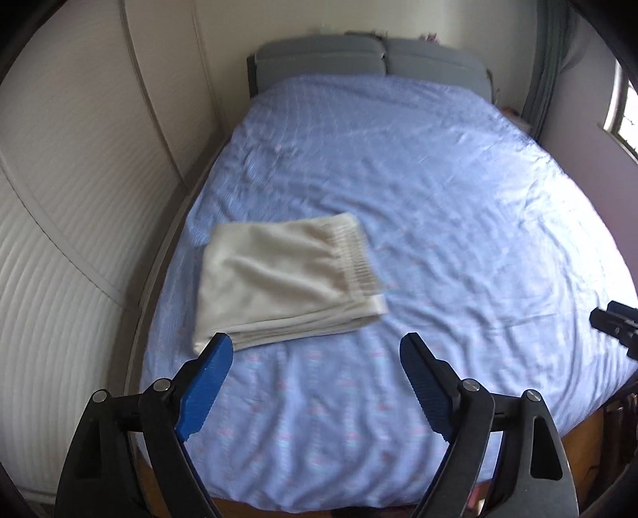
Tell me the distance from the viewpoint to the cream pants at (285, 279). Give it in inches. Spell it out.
Sixteen inches.

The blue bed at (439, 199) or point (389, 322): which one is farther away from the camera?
The blue bed at (439, 199).

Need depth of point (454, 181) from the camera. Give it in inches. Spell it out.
Twenty-four inches.

